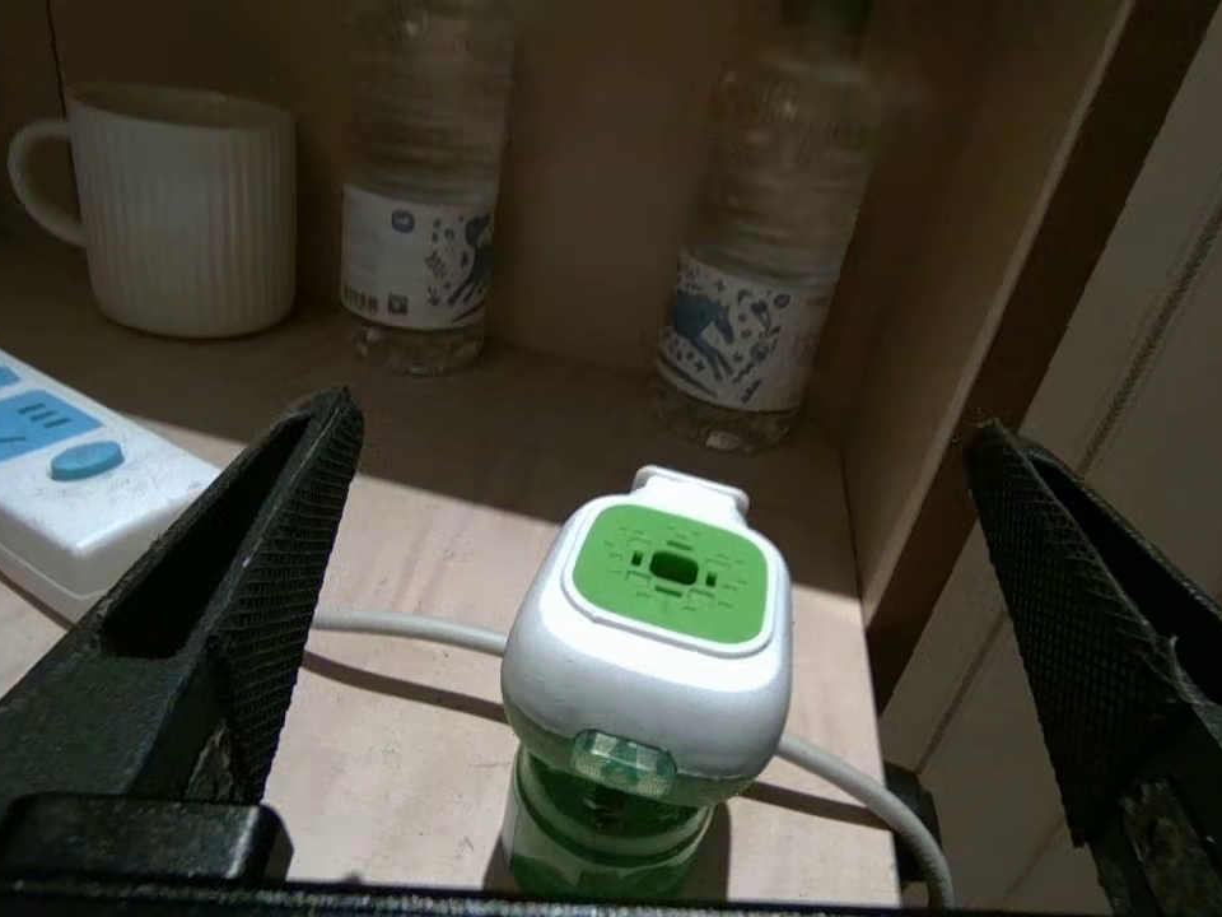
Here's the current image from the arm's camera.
From the white ribbed cup @ x=185, y=154, how far is the power strip @ x=21, y=466?
=> 6.5 inches
Is the power strip @ x=21, y=466 farther from the camera than the white ribbed cup @ x=185, y=154, or is it the other way around?
=> the white ribbed cup
Width across the white ribbed cup @ x=185, y=154, please.
=> 4.5 inches
